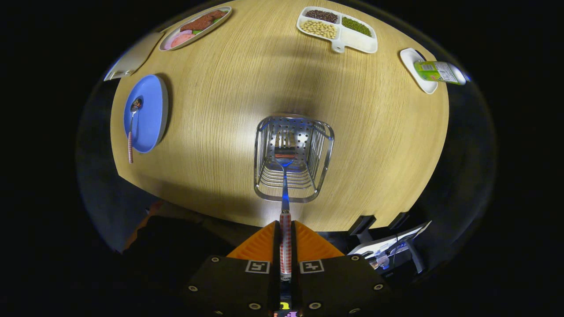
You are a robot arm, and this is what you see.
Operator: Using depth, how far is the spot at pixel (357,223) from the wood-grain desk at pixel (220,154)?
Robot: roughly 363 millimeters
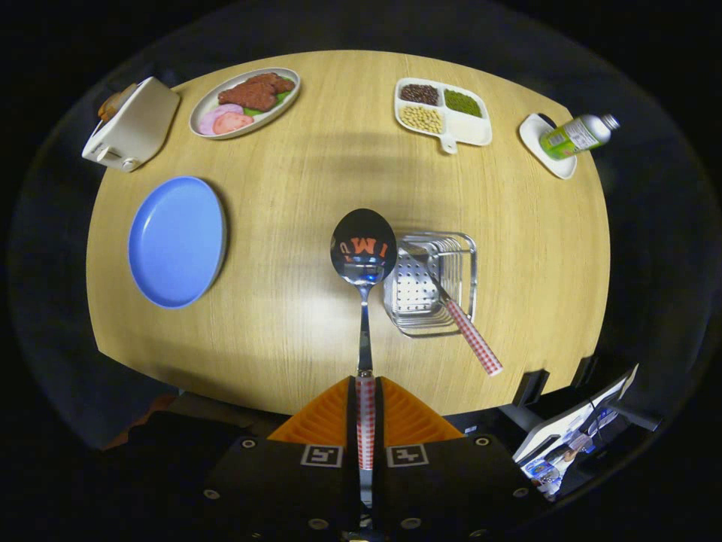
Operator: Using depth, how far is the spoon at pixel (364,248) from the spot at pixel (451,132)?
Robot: roughly 286 millimeters
